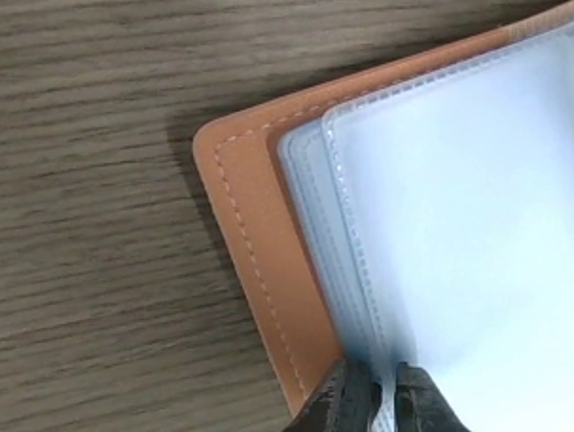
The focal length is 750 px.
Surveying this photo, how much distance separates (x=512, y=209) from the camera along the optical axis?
0.464ft

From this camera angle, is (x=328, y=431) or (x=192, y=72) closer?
(x=328, y=431)

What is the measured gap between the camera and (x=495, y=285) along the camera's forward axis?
0.145 meters

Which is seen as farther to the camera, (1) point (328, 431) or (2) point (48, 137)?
(2) point (48, 137)

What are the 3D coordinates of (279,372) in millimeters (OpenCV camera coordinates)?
(-1, 30, 144)

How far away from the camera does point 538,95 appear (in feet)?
0.450

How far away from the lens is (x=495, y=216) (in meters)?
0.141

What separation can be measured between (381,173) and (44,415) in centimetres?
7.6

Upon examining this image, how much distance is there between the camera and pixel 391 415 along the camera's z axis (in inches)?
5.93

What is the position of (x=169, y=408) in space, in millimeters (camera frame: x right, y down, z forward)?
(-22, 37, 145)

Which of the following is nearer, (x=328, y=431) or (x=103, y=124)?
(x=328, y=431)

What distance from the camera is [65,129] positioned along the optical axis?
0.128m

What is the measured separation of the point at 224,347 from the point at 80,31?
2.38 inches

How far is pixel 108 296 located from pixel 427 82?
0.223 ft

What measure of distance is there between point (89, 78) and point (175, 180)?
2.1 cm

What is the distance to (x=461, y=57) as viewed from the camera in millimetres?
137

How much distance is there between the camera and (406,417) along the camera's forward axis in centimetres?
10.8

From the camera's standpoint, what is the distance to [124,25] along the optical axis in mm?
126

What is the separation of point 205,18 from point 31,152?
36 millimetres

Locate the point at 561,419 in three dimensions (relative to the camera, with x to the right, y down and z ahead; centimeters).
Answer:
(6.2, 4.6, 15.7)
